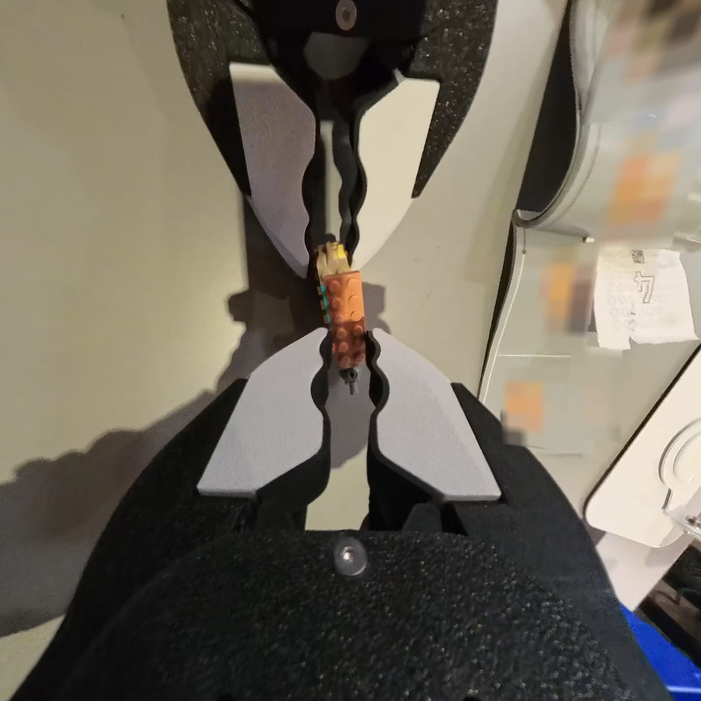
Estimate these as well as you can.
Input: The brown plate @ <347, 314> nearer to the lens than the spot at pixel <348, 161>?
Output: Yes
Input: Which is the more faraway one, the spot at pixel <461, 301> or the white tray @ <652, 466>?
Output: The white tray @ <652, 466> is more distant.
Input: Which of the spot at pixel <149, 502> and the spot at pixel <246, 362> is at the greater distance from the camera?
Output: My answer is the spot at pixel <246, 362>.
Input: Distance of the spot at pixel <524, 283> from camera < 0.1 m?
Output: No
